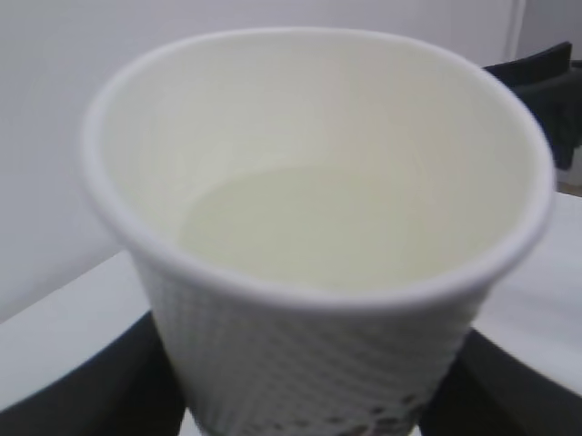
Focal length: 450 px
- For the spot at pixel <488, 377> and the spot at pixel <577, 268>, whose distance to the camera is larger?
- The spot at pixel <577, 268>
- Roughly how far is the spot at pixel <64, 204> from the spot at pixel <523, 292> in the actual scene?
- 0.421 m
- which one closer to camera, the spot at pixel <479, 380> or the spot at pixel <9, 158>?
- The spot at pixel <479, 380>
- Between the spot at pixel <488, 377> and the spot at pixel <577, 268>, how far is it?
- 0.415 m
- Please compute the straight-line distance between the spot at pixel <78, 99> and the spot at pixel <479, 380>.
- 0.415 m
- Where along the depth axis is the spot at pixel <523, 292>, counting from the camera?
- 0.391 m
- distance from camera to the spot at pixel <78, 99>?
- 0.402 m
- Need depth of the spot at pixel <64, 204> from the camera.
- 0.420 m
